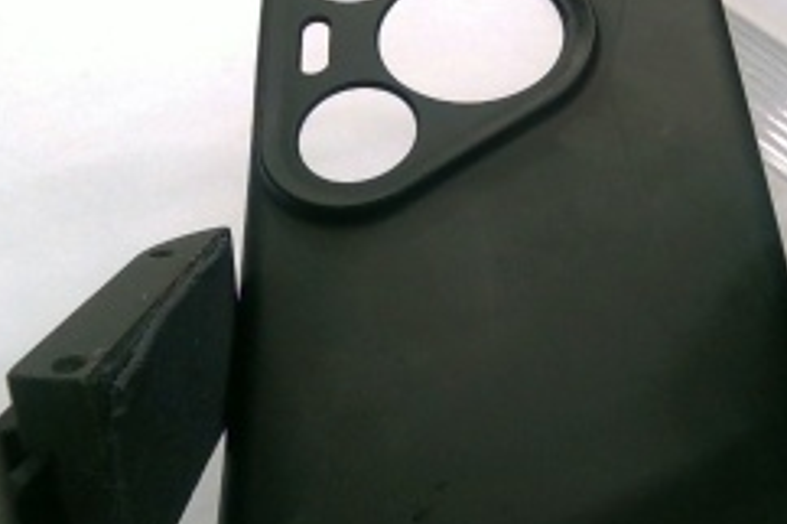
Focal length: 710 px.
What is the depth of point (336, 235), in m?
0.095
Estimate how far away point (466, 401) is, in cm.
8.6
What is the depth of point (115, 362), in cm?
6.6
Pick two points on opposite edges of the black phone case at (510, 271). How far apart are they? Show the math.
Actual size ≈ 7.1 cm
Endpoints: (245, 271), (785, 271)
Size in pixels = 785 − 245 = 540 px
